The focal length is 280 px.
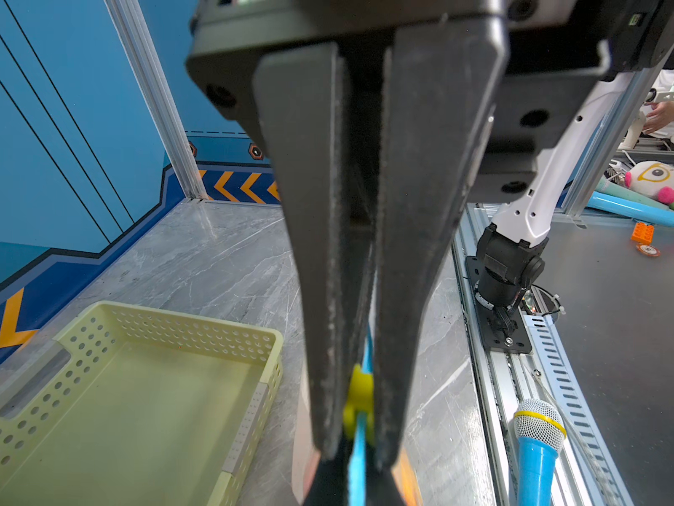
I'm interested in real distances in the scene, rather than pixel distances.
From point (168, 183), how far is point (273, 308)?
0.525m

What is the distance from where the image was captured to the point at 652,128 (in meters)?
0.897

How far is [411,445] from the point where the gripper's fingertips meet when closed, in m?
0.315

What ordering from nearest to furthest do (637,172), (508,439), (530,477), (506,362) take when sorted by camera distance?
(530,477), (508,439), (506,362), (637,172)

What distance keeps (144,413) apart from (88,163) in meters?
0.486

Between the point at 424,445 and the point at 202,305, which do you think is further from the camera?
the point at 202,305

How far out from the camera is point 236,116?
0.275 feet

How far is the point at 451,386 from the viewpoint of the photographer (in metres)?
0.393

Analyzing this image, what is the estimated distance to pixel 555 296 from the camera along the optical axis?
483 millimetres

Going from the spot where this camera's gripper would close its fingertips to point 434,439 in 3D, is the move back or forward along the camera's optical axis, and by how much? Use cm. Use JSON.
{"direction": "forward", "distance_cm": 25.3}

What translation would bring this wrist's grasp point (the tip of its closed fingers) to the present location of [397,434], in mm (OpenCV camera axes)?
(7, -11, -32)

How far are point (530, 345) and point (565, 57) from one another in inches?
18.54

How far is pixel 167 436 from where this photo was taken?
0.373m

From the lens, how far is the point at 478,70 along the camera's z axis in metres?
0.049

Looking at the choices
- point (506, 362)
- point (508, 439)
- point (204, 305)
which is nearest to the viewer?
point (508, 439)

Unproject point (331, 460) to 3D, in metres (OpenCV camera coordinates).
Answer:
(-0.001, 0.045, 0.068)

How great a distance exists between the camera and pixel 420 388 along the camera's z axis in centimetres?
39.4

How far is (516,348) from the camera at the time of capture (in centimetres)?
42.0

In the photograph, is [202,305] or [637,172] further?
[637,172]

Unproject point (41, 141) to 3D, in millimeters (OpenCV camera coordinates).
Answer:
(-510, -181, 524)

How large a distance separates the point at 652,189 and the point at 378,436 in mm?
957

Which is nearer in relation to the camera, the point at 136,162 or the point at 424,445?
the point at 424,445

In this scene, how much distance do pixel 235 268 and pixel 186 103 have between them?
43.7 cm

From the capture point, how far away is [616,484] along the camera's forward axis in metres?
0.302

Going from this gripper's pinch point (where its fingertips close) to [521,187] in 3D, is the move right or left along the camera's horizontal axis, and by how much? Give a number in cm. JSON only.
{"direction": "right", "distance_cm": 5.8}

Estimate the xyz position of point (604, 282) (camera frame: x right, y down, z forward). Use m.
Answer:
(0.510, 0.052, 0.507)

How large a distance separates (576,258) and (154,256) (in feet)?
2.936
